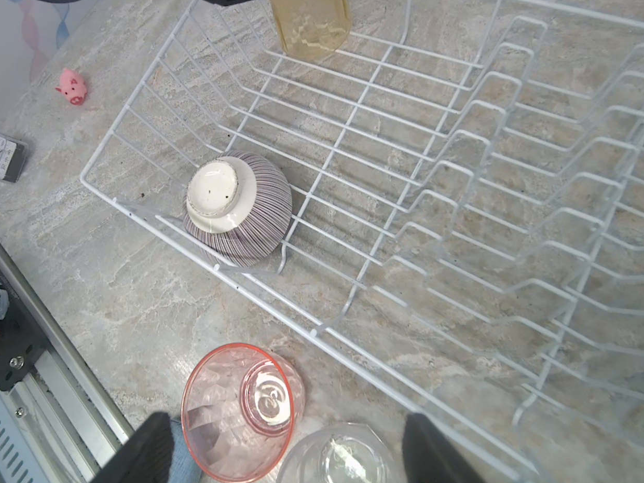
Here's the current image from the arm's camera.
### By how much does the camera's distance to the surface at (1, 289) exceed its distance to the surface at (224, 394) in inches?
The additional distance from the camera to the surface at (1, 289), beyond the surface at (224, 394), is 2.9 inches.

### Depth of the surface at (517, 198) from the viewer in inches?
The range from the camera to the surface at (517, 198) is 13.1 inches.

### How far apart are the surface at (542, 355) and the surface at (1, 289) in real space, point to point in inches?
The straight-line distance between the surface at (542, 355) and the surface at (1, 289) is 22.7 inches.

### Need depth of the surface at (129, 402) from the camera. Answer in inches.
The surface at (129, 402) lies at roughly 13.5 inches from the camera.

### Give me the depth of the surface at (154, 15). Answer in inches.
The estimated depth of the surface at (154, 15) from the camera is 19.1 inches.

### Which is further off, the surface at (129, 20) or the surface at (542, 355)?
Checking the surface at (129, 20) against the surface at (542, 355), the farther from the camera turns out to be the surface at (129, 20).

